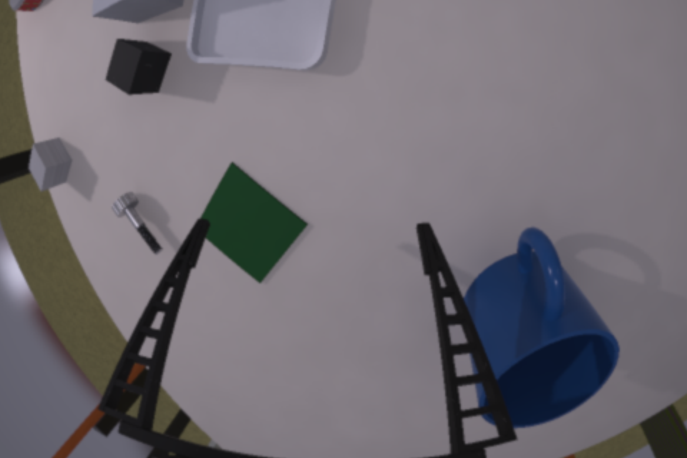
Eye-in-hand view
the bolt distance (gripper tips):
0.175 meters.
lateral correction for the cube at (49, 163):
Left.
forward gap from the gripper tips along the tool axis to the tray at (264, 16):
0.094 meters.
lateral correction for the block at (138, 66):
Left by 0.118 meters.
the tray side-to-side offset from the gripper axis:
Left by 0.033 meters.
